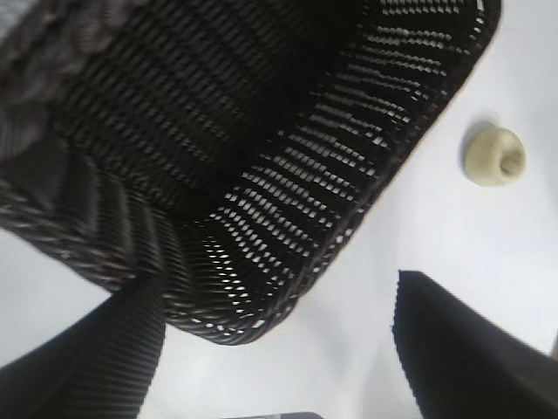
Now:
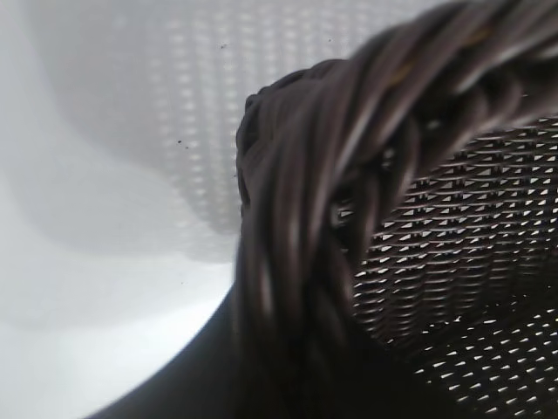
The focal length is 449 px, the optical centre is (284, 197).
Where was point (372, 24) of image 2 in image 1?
out of view
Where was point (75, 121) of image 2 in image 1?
out of view
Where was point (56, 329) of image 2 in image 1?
[0, 249]
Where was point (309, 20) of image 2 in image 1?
out of view
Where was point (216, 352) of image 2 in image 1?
on the gripper
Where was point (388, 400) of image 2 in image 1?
on the gripper
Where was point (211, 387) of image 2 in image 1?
on the gripper
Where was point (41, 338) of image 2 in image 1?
out of view
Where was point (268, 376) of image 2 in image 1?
on the gripper
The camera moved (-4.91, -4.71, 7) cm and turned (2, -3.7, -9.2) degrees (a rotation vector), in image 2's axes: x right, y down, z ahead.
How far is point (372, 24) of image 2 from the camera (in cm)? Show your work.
In image 1: out of view, so can't triangulate
Depth ≈ 22.2 cm
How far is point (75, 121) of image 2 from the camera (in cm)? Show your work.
In image 1: out of view, so can't triangulate
Depth ≈ 18.7 cm
